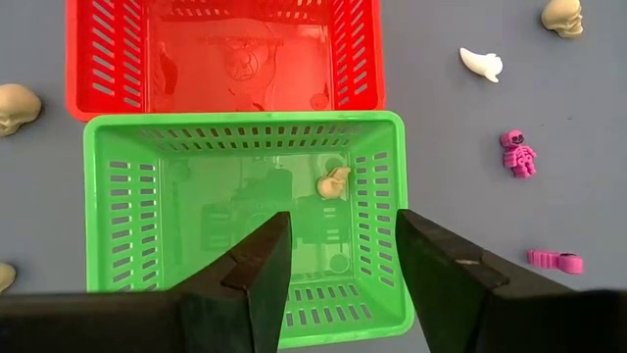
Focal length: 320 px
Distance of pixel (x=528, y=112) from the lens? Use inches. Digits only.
9.5
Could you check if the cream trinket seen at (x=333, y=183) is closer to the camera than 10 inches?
yes
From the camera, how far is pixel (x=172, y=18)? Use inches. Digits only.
8.2
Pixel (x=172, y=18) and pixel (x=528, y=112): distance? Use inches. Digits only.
10.5
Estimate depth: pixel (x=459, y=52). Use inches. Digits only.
9.3
